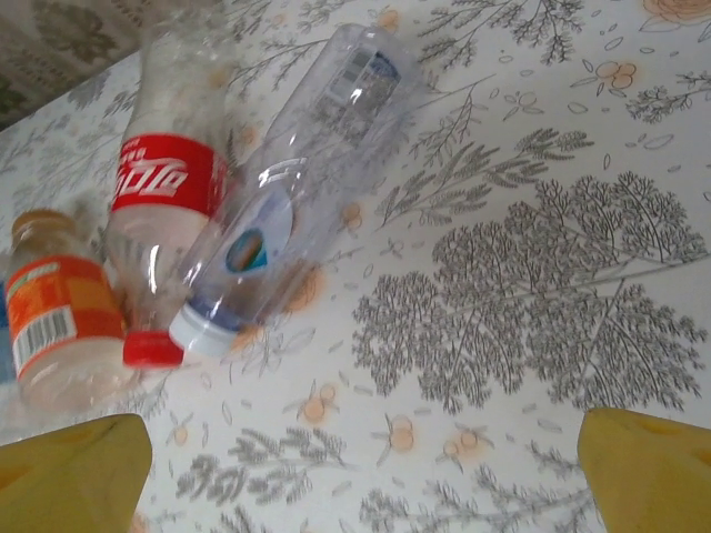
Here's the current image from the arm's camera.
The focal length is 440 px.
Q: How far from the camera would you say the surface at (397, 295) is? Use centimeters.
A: 22 cm
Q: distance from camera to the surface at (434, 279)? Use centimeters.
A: 21 cm
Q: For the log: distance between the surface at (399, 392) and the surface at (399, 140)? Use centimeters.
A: 14 cm
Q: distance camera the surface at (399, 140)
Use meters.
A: 0.24 m
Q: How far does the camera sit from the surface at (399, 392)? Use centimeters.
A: 20 cm
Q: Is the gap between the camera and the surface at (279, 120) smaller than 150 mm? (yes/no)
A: No
